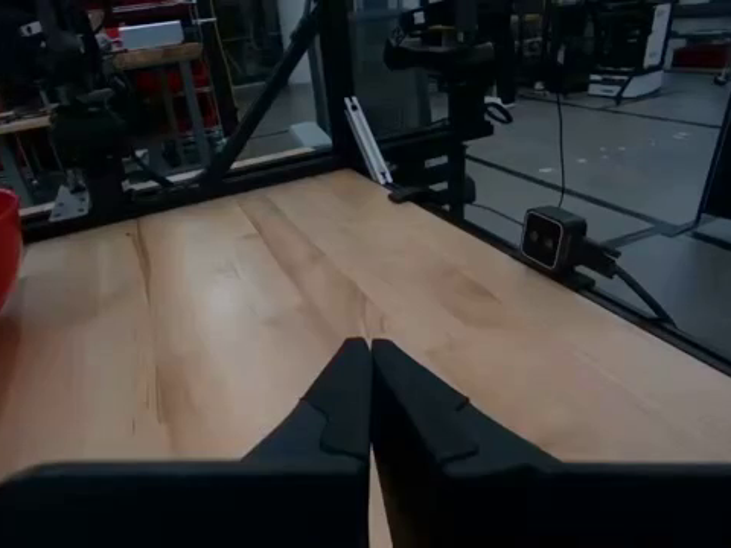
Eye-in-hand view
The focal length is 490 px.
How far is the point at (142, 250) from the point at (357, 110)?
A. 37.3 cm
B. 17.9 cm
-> A. 37.3 cm
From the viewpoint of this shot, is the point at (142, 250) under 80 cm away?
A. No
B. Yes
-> B. Yes
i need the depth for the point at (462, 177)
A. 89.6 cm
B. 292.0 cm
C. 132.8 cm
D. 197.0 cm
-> A. 89.6 cm
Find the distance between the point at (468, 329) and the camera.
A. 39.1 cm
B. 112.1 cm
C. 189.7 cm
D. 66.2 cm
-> A. 39.1 cm
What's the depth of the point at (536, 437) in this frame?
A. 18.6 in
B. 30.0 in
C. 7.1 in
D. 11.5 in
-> D. 11.5 in
